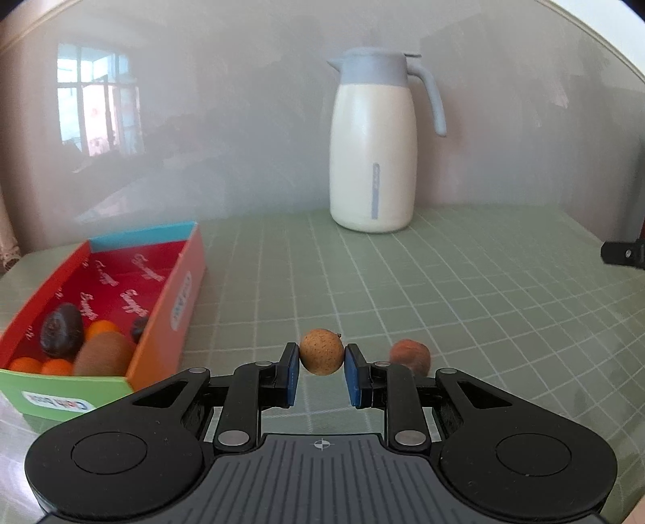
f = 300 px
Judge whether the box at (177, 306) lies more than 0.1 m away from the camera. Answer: Yes.
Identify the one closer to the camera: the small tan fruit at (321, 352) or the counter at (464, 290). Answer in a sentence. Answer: Of the small tan fruit at (321, 352) and the counter at (464, 290), the camera is closer to the small tan fruit.
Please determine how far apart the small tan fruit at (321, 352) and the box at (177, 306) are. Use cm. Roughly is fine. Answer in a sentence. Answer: The distance from the small tan fruit at (321, 352) to the box at (177, 306) is 16 cm.
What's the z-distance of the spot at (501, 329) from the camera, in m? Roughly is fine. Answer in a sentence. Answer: The depth of the spot at (501, 329) is 0.25 m.
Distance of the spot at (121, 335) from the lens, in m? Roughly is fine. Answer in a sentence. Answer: In this image, the depth of the spot at (121, 335) is roughly 0.18 m.
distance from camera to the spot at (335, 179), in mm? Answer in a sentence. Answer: Seen from the camera, the spot at (335, 179) lies at a depth of 417 mm.
